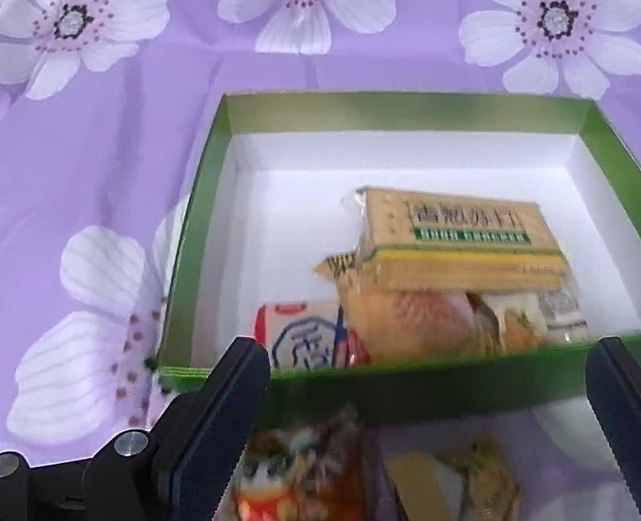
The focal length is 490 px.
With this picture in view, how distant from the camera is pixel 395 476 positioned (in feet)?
0.58

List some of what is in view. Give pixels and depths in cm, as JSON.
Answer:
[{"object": "bench", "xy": [434, 49], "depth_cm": 49.2}, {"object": "yellow-brown snack pack", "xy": [462, 511], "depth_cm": 16.9}, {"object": "cracker pack", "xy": [457, 241], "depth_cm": 22.6}, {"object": "orange-red snack bag", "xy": [298, 519], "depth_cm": 17.1}, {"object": "green box", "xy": [434, 387], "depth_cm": 20.0}]

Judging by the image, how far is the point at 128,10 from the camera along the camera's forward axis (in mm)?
496

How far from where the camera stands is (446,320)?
0.721ft

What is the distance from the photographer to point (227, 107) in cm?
31.6

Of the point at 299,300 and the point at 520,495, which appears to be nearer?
the point at 520,495

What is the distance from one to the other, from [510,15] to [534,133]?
0.757 feet

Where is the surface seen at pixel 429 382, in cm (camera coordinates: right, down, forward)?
(4.3, 5.1, 19.5)

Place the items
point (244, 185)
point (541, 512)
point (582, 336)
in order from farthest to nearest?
1. point (244, 185)
2. point (582, 336)
3. point (541, 512)

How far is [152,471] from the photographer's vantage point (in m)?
0.08

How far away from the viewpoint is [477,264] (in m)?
0.22

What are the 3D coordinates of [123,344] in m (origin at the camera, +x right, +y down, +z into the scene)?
(-0.115, 0.049, 0.265)

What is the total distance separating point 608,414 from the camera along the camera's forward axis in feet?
0.29

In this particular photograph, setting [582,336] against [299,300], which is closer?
[582,336]

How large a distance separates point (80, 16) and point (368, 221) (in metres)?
0.49

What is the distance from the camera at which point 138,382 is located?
0.25 metres

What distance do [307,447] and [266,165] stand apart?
0.22 meters

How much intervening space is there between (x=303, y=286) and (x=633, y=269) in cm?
21.1
